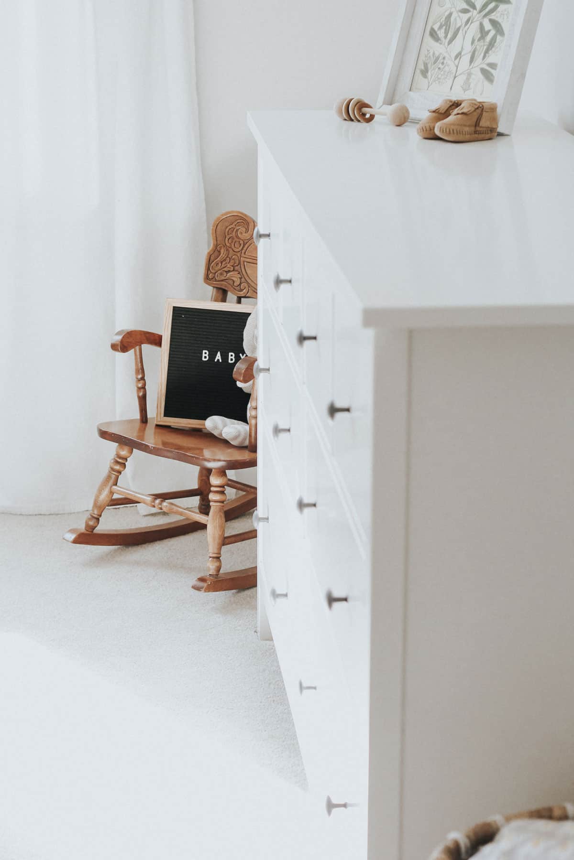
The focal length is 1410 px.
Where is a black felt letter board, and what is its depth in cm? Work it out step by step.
Position in the image: (205, 364)
Opposite edges: (200, 421), (206, 303)
Apparent span = √((206 − 200)² + (421 − 303)²) = 118 px
True span ≈ 22.2 cm
Depth = focal length × true span / apparent span = 1410 × 22.2 / 118 = 265.3 cm
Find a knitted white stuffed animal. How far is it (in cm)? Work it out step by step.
Position in the image: (228, 423)
Opposite edges: (228, 440), (256, 305)
Apparent span = √((256 − 228)² + (440 − 305)²) = 138 px
True span ≈ 25.1 cm
Depth = focal length × true span / apparent span = 1410 × 25.1 / 138 = 256.5 cm
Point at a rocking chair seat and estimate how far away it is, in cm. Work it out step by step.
Position in the image: (178, 444)
Opposite edges: (97, 426), (256, 461)
Apparent span = √((256 − 97)² + (461 − 426)²) = 163 px
True span ≈ 29.3 cm
Depth = focal length × true span / apparent span = 1410 × 29.3 / 163 = 253.5 cm
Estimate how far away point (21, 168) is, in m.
2.709
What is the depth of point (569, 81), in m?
2.035
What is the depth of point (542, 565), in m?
1.527
